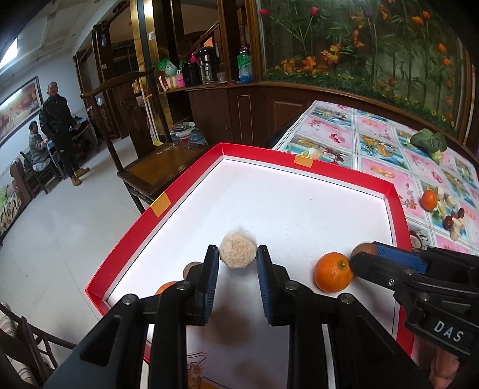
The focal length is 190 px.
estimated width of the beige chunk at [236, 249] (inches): 1.0
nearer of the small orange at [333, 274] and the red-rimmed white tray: small orange
